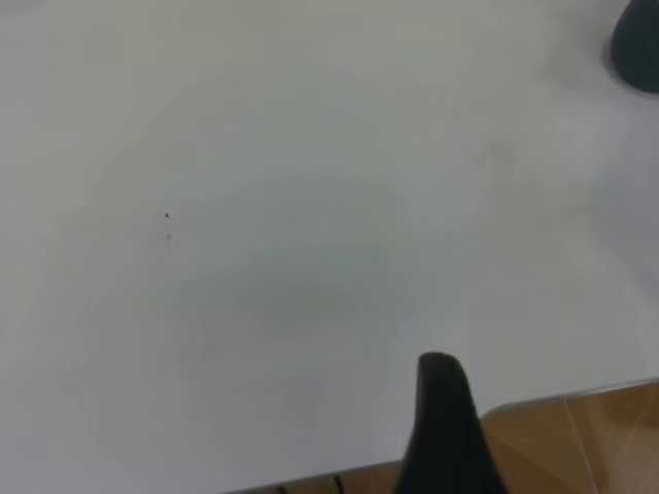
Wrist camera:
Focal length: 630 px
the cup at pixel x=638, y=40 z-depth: 55.9 cm
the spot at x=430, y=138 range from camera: 56.9 cm
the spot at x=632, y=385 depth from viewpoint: 46.8 cm
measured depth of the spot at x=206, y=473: 44.6 cm
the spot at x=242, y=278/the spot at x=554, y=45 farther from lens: the spot at x=554, y=45
